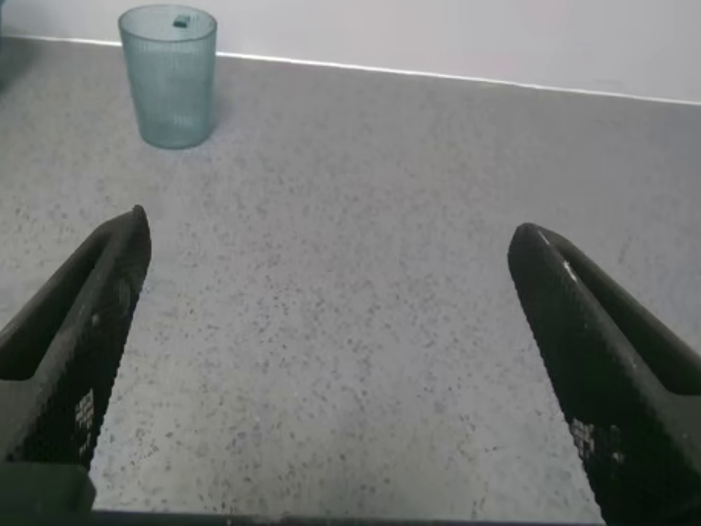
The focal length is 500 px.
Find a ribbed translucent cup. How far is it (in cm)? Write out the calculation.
Pixel: (159, 83)
Edge pixels: (168, 5), (168, 147)
Size in pixels = 147 − 5 = 142 px
True size ≈ 13.3 cm
Distance = focal length × true size ÷ size in pixels = 500 × 13.3 ÷ 142 = 46.8 cm
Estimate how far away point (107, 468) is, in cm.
26.5
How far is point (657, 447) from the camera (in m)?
0.07
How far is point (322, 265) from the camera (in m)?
0.39
